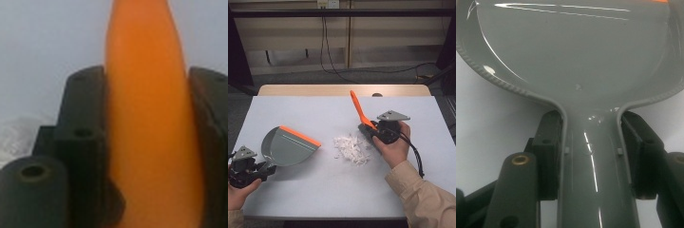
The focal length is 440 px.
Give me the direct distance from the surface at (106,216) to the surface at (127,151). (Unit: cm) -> 1.5
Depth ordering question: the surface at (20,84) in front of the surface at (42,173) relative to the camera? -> no
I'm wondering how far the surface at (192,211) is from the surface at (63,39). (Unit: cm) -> 17.6
